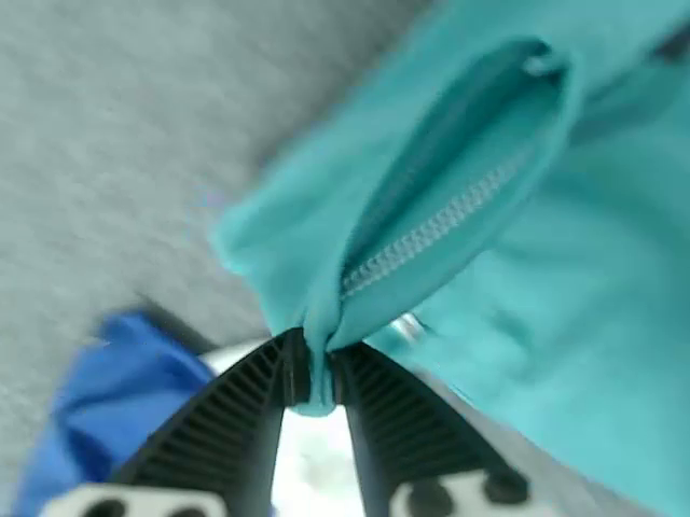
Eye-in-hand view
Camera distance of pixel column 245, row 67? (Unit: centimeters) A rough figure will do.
Its depth is about 25 centimeters.
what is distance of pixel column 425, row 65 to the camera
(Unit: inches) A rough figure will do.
That's 8 inches.
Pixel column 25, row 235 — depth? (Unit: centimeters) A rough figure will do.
The depth is 30 centimeters.
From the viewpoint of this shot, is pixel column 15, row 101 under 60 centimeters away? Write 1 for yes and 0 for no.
1
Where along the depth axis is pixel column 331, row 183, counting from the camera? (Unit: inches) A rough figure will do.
Roughly 9 inches from the viewpoint.
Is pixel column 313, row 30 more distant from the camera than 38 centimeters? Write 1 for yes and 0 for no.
0
